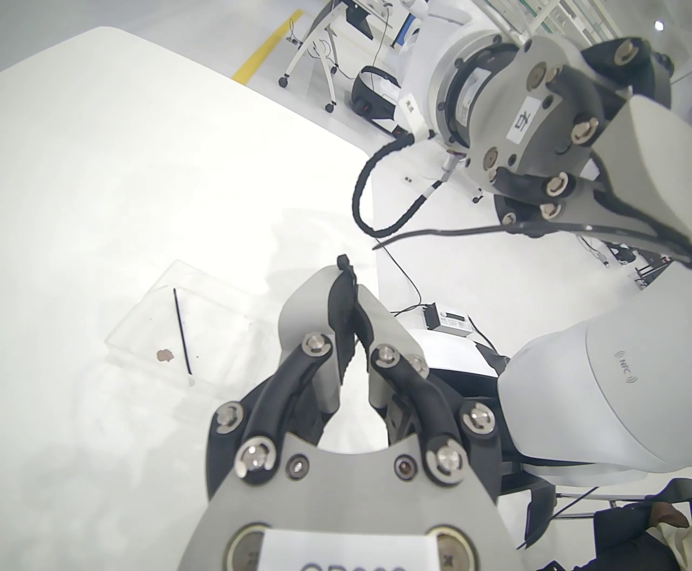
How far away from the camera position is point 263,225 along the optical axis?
0.37 metres

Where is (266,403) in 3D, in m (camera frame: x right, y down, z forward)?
(-0.025, 0.034, 0.073)

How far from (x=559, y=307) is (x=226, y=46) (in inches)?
137.02

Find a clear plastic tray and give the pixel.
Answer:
[135, 325]

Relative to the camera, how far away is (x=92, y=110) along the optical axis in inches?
12.53

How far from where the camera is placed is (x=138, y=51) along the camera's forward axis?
41.9cm

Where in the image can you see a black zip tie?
(433, 234)

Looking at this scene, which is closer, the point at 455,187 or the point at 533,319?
the point at 533,319

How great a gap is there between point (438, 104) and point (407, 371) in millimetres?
181

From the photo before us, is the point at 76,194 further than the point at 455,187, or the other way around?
the point at 455,187

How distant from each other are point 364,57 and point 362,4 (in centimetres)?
253.4

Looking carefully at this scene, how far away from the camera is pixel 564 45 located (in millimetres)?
94

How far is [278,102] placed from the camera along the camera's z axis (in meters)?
1.82

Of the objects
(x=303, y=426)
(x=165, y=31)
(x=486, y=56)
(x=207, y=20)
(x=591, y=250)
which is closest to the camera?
(x=303, y=426)

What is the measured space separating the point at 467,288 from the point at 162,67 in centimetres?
177.8

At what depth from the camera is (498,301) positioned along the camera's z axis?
1829mm

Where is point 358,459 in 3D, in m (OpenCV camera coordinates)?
(0.001, 0.043, 0.062)

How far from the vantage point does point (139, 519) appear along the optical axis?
171 mm

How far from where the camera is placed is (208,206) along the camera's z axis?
338mm
